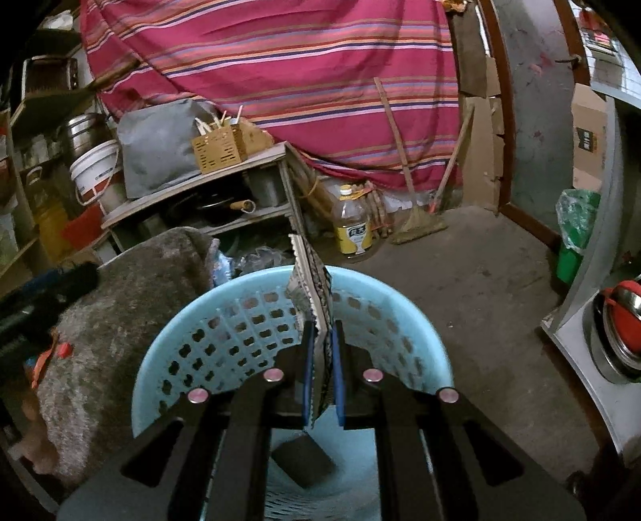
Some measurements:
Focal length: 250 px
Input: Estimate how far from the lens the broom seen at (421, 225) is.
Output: Its depth is about 1.173m.
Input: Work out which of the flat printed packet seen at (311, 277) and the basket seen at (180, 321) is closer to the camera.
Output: The flat printed packet is closer.
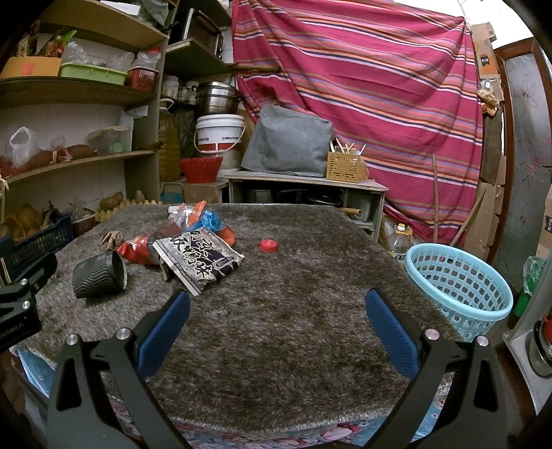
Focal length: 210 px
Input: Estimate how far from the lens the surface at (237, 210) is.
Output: Its depth is about 0.594m.
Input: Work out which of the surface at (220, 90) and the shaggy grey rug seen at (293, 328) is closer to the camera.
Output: The shaggy grey rug seen at (293, 328) is closer.
